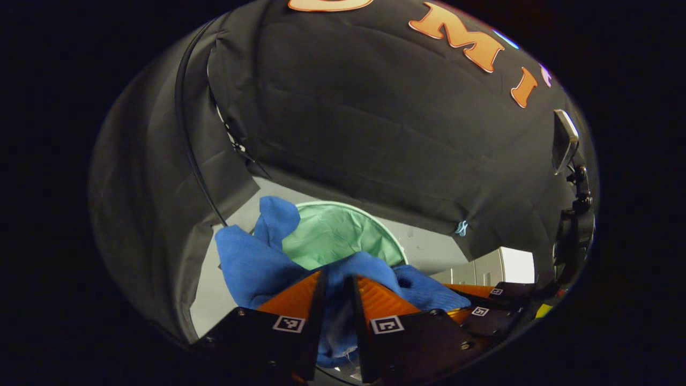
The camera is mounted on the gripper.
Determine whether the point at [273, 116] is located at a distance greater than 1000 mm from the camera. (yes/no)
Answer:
no
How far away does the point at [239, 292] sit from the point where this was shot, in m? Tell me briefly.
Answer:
From the viewpoint of this photo, the point at [239, 292] is 0.119 m away.
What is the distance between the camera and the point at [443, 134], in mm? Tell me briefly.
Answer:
The point at [443, 134] sits 557 mm from the camera.
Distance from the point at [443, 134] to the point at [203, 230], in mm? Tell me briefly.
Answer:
The distance from the point at [203, 230] to the point at [443, 134] is 1108 mm.
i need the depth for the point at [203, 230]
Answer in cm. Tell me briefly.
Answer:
The camera is separated from the point at [203, 230] by 55.6 cm.
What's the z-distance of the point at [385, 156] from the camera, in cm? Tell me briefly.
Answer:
The camera sees the point at [385, 156] at a depth of 68.8 cm.
